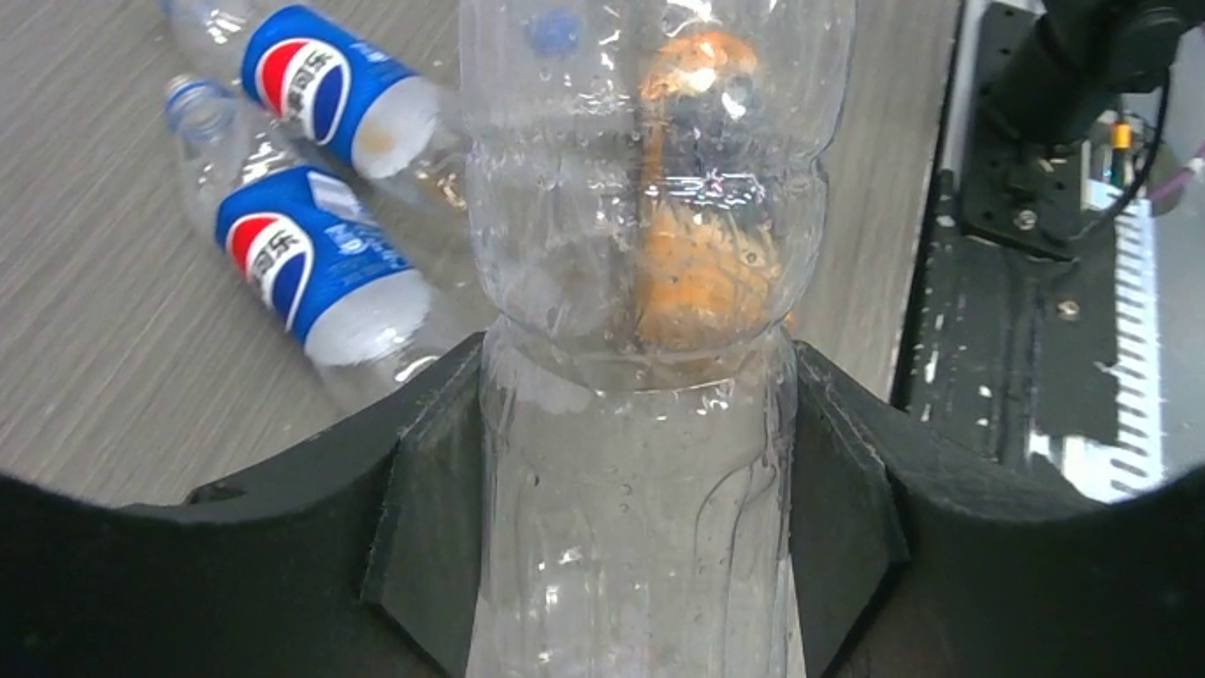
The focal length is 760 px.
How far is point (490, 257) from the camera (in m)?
0.11
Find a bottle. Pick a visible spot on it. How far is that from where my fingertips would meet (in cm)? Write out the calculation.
Where the fingertips would meet: pixel (631, 352), depth: about 14.9 cm
Bottle: pixel (355, 304), depth: about 29.6 cm
Ahead = object depth - fingertip depth = 29.6 - 14.9 = 14.7 cm
Right of the fingertips: about -11.1 cm
Down from the fingertips: about 0.0 cm
Total distance = sqrt(ahead^2 + right^2 + down^2) = sqrt(14.7^2 + (-11.1)^2 + 0.0^2) = 18.4 cm
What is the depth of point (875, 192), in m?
0.43
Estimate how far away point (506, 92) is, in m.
0.10
